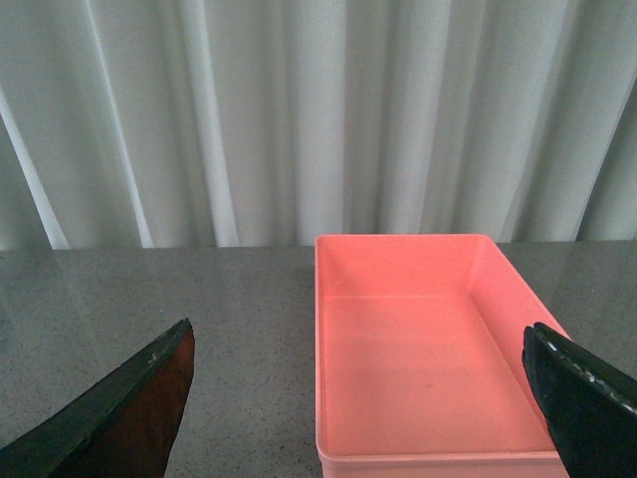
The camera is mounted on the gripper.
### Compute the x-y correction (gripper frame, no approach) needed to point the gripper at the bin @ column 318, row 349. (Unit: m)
0.008 m left, then 0.190 m down

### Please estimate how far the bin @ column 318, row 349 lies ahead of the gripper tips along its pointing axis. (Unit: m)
Around 0.184 m

